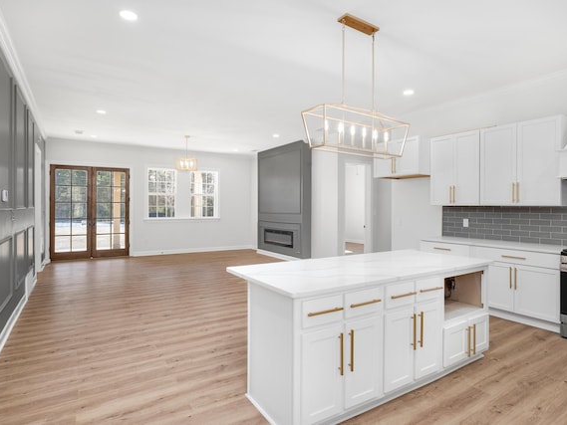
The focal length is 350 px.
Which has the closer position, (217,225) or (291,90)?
(291,90)

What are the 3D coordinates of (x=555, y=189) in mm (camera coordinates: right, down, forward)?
(2888, -244, 3674)

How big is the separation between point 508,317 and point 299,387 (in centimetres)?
325

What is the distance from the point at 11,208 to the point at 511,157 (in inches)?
212

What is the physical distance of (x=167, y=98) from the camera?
485 centimetres

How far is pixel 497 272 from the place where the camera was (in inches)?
156

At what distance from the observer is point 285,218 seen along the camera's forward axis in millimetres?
8336

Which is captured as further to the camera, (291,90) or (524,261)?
(291,90)

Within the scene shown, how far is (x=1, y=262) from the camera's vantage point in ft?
10.0

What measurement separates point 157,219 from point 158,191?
73 centimetres

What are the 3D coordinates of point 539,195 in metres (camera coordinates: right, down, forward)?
(2.80, -0.19, 3.79)

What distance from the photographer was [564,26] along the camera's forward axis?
2.90 metres

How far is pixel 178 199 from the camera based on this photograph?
928cm

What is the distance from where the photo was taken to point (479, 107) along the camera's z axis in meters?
4.62

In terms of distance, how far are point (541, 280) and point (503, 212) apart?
1082 mm

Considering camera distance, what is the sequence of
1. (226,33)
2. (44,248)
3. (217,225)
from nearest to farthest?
1. (226,33)
2. (44,248)
3. (217,225)

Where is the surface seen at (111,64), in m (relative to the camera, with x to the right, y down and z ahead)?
(-1.85, -1.59, 3.71)

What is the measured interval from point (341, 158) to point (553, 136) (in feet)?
13.5

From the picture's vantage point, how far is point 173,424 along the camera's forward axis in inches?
80.4

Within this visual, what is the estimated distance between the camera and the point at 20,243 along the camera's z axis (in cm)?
402

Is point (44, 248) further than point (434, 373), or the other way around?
point (44, 248)

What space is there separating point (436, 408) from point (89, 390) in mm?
2359

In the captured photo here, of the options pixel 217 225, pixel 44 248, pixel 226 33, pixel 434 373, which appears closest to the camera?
pixel 434 373
